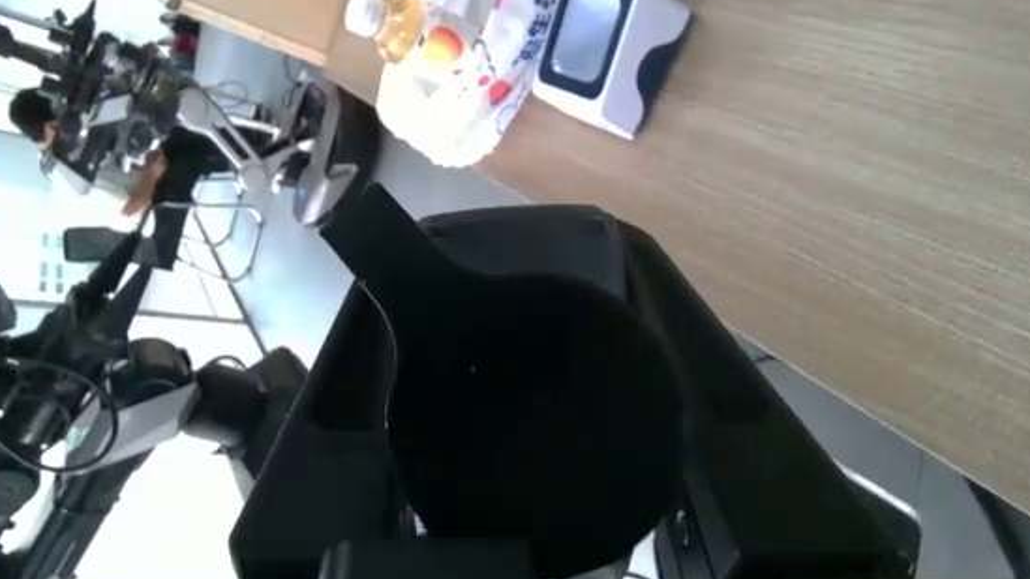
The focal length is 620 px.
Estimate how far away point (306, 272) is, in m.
2.673
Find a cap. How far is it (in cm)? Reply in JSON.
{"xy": [368, 6], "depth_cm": 56.4}
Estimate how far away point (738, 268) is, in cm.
42.2
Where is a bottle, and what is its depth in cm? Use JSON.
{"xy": [423, 34], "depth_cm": 58.1}
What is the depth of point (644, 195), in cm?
49.5
